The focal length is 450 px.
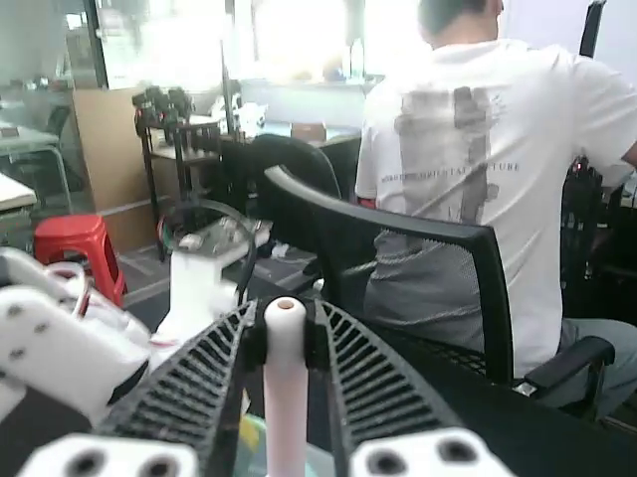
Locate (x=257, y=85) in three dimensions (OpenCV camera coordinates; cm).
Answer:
(-31.0, -82.3, 252.4)

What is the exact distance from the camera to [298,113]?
2.458 meters

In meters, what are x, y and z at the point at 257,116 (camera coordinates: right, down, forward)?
(-0.267, -0.560, 2.170)

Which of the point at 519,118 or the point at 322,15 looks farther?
the point at 322,15

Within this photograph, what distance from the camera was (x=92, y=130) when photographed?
87.08 inches

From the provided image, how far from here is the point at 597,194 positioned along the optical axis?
97.8 centimetres

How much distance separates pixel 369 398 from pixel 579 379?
2.616 ft

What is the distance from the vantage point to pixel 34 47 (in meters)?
2.546

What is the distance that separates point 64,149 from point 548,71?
243.3 centimetres

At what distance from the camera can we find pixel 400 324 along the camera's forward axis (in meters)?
0.750

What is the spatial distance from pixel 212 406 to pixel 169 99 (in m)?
2.158

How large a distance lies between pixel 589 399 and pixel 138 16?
109.03 inches

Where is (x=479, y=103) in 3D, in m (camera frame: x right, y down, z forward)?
(0.249, -0.195, 0.681)

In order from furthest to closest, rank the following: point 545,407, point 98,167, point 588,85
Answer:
1. point 98,167
2. point 588,85
3. point 545,407

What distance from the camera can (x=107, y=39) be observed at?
2.605 m

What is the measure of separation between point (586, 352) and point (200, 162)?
170.8 cm

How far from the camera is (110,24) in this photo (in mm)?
2587

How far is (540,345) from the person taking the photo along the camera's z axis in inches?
28.79

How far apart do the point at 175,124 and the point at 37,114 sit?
1.150m

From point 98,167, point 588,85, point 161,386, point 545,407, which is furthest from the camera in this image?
point 98,167

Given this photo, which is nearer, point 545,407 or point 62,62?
point 545,407

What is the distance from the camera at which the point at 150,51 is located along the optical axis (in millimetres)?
2631
